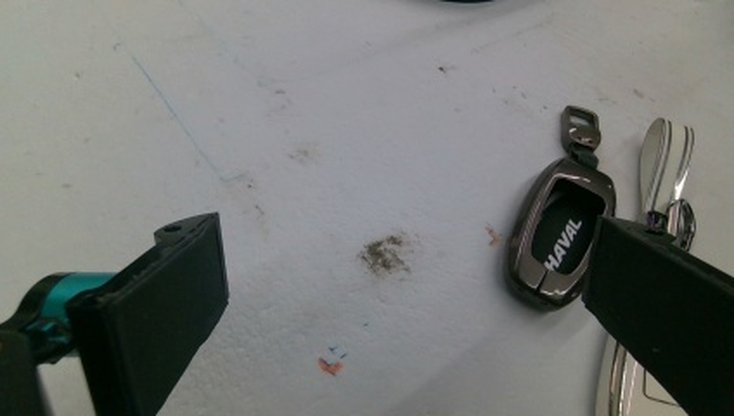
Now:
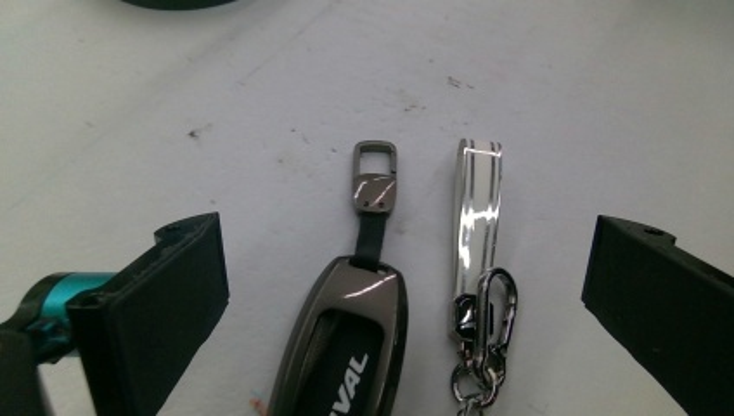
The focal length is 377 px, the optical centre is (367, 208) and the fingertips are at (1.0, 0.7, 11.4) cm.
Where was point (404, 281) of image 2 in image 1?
[613, 185]
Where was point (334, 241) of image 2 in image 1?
[547, 158]
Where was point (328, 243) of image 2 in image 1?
[543, 157]
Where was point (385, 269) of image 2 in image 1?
[600, 174]
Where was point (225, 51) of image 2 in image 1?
[463, 29]
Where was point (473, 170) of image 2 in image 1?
[670, 135]
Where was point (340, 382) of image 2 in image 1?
[561, 230]
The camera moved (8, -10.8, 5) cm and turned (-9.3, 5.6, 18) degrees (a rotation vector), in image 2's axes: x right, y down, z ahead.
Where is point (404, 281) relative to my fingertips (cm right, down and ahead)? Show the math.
Match in image 1: (613, 185)
Lens distortion: small
Corrected for the turn = (613, 185) rotated by (9.3, -5.6, -18) degrees = (544, 57)
Shift in y = 57 - 281 = -224 px
Pixels from centre = 57 - 208 = -151 px
Depth = (focal length * move down - pixels from centre * move ahead) / shift = (377 * (-10.8) - (-151) * 5) / (-224) = (-4071.6 - (-755)) / (-224) = -3316.6 / (-224) = 14.8 cm
Right of the camera = (x - centre x) * depth / focal length = (404 - 367) * 14.8 / 377 = 1.5 cm
Down from the camera = (y - centre y) * depth / focal length = (281 - 208) * 14.8 / 377 = 2.9 cm
From the fingertips = (right, down, depth) - fingertips = (1.5, 2.9, 14.8) - (1.0, 0.7, 11.4) = (0.5, 2.2, 3.4) cm
Would the fingertips close on that exact spot? no
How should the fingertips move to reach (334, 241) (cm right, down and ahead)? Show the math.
Match in image 1: (547, 158)
Lens distortion: small
Corrected for the turn = (547, 158) rotated by (9.3, -5.6, -18) degrees = (478, 49)
Shift in y = 49 - 241 = -192 px
Pixels from centre = 49 - 208 = -159 px
Depth = (focal length * move down - pixels from centre * move ahead) / shift = (377 * (-10.8) - (-159) * 5) / (-192) = (-4071.6 - (-795)) / (-192) = -3276.6 / (-192) = 17.1 cm
Right of the camera = (x - centre x) * depth / focal length = (334 - 367) * 17.1 / 377 = -1.5 cm
Down from the camera = (y - centre y) * depth / focal length = (241 - 208) * 17.1 / 377 = 1.5 cm
From the fingertips = (right, down, depth) - fingertips = (-1.5, 1.5, 17.1) - (1.0, 0.7, 11.4) = (-2.5, 0.8, 5.7) cm
Would the fingertips close on that exact spot? no
